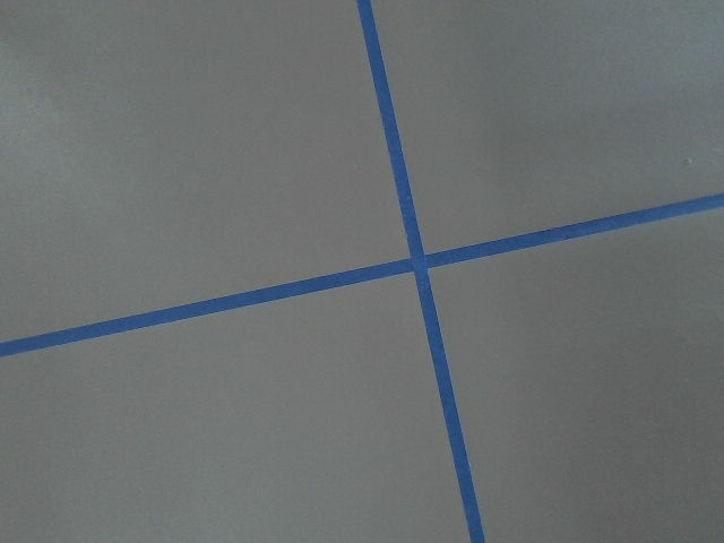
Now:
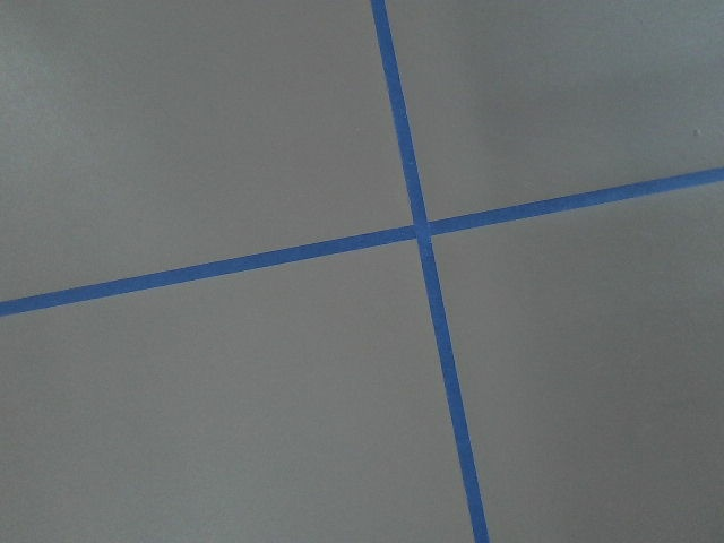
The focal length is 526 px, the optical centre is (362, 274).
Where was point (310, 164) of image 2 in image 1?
[308, 201]
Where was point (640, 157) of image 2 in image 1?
[632, 187]
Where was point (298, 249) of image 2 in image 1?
[298, 284]
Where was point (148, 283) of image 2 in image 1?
[153, 319]
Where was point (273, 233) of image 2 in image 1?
[273, 269]
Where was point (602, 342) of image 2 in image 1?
[597, 369]
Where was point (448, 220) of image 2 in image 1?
[444, 252]
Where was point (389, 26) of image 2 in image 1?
[383, 64]
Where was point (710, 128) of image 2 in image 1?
[701, 157]
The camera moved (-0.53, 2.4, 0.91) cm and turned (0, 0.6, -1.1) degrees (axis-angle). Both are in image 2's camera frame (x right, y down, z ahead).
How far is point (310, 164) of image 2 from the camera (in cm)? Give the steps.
In image 1: (308, 201)
Lens distortion: small
Corrected for the turn = (308, 201) rotated by (0, -0.6, 1.1) degrees = (304, 200)
Shift in y = 200 - 164 = 36 px
Pixels from centre = 200 - 274 = -74 px
Depth = (focal length * move down - pixels from centre * move ahead) / shift = (526 * 2.4 - (-74) * 0.91) / 36 = (1262.4 - (-67.34)) / 36 = 1329.74 / 36 = 36.9 cm
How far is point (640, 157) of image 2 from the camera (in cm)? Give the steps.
In image 1: (632, 187)
Lens distortion: small
Corrected for the turn = (632, 187) rotated by (0, -0.6, 1.1) degrees = (627, 193)
Shift in y = 193 - 157 = 36 px
Pixels from centre = 193 - 274 = -81 px
Depth = (focal length * move down - pixels from centre * move ahead) / shift = (526 * 2.4 - (-81) * 0.91) / 36 = (1262.4 - (-73.71)) / 36 = 1336.11 / 36 = 37.1 cm
